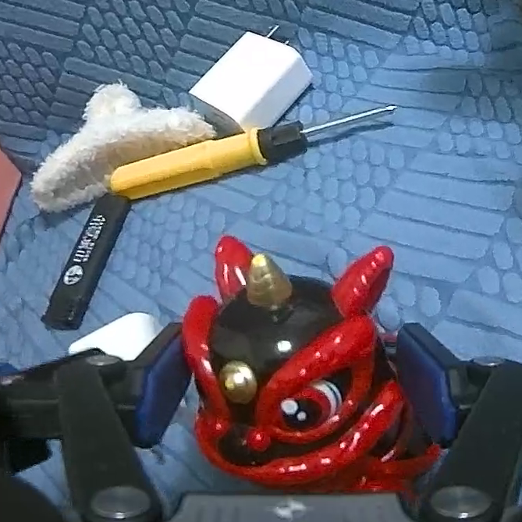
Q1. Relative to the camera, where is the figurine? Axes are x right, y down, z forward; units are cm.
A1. (0.3, 4.4, 11.9)

